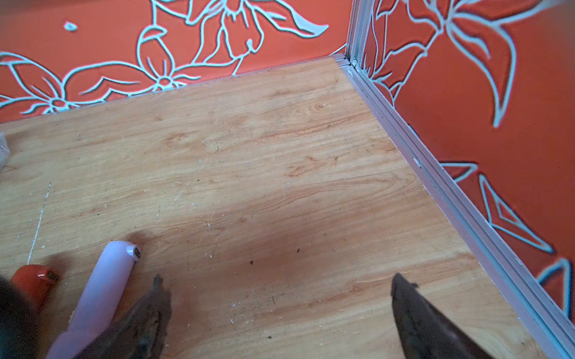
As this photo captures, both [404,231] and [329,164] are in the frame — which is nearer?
[404,231]

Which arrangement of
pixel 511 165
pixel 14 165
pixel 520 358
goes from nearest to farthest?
pixel 520 358 < pixel 511 165 < pixel 14 165

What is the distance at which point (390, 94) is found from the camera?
0.511 metres

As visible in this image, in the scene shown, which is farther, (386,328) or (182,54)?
(182,54)

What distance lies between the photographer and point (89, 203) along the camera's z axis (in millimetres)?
353

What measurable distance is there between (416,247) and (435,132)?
0.222 m

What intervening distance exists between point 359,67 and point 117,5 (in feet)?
1.779

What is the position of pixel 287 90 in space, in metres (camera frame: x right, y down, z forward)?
(-0.001, -0.178, 0.485)

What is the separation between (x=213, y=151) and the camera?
0.401 metres

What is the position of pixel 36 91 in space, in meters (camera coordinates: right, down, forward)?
(-0.543, -0.178, 0.473)

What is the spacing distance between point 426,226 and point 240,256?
24.2 centimetres

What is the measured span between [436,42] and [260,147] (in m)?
0.324

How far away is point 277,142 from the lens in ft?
1.331

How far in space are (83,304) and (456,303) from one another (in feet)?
1.292

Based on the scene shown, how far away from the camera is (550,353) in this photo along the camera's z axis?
245mm

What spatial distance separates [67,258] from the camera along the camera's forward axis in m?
0.308

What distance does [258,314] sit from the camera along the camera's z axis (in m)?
0.265

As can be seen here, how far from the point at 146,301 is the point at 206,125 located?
0.394 metres

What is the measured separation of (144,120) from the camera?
0.455 meters

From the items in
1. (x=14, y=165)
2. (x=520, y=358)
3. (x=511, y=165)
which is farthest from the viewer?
(x=14, y=165)

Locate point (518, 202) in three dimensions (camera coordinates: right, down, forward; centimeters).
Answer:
(30.0, 2.7, 31.8)

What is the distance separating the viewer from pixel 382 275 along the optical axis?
0.282 metres

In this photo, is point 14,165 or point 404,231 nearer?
point 404,231
